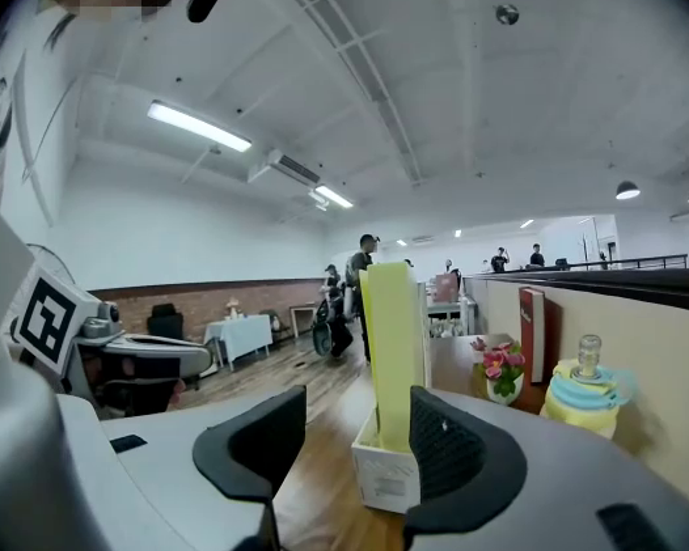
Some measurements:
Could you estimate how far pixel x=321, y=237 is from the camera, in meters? ~5.76 m
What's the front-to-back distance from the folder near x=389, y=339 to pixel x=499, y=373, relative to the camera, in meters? ~0.14 m
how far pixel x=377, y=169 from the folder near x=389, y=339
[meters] ~4.42 m
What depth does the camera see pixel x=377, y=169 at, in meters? ~3.90 m
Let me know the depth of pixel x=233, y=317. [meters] ~3.25 m
